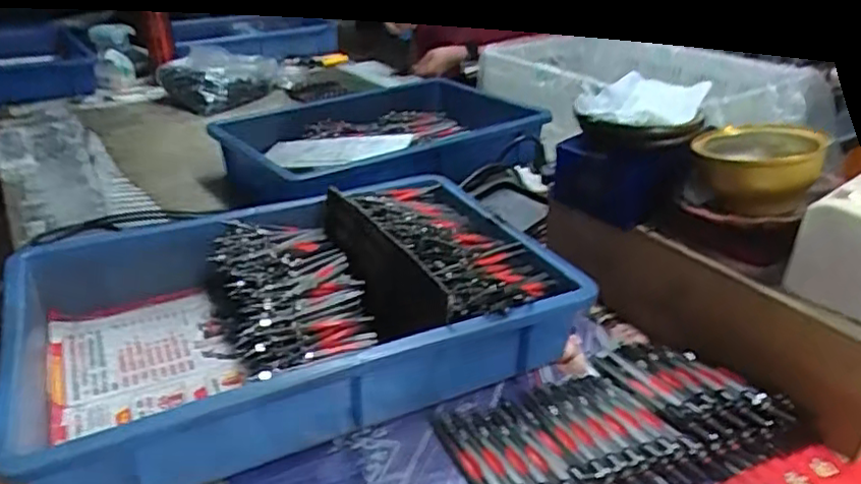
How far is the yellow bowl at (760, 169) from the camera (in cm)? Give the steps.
Opposite edges: (690, 150), (830, 144)
Real size ≈ 12.0 cm
Apparent size = √((830 − 690)² + (150 − 144)²) = 140 px
Focal length ≈ 640 px
Depth = focal length × real size ÷ apparent size = 640 × 12.0 ÷ 140 = 54.9 cm
